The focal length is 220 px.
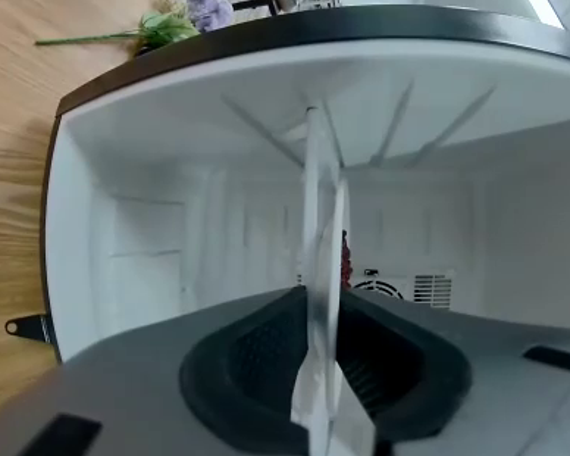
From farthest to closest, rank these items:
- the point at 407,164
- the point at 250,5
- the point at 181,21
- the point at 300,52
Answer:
the point at 250,5 → the point at 181,21 → the point at 407,164 → the point at 300,52

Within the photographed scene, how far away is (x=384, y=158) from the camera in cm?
15.4

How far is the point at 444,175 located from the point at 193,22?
1.406 ft

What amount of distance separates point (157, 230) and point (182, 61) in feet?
0.590

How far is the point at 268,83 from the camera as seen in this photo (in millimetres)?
88

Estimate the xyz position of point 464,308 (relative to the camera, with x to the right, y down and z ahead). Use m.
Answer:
(0.214, 0.109, 0.221)

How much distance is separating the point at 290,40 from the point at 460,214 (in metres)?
0.260

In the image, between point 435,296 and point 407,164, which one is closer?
point 407,164

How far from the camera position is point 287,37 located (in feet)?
0.232

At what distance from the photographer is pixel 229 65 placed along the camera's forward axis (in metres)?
0.081

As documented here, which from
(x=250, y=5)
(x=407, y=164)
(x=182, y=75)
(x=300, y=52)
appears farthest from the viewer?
(x=250, y=5)

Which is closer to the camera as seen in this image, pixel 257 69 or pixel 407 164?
pixel 257 69

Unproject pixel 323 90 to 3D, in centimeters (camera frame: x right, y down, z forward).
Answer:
(1.7, -6.3, 8.8)

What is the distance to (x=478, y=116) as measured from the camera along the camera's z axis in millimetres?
84

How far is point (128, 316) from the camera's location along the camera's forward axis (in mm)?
236

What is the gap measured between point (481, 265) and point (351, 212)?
173 millimetres

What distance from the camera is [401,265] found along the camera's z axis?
9.52 inches

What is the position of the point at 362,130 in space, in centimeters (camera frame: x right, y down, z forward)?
(4.5, -5.7, 11.6)

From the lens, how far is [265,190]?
0.758 ft

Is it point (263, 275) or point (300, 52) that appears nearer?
point (300, 52)

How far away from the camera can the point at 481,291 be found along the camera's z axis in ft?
0.686

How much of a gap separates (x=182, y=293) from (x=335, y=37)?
33.8cm

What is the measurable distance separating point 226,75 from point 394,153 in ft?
0.403
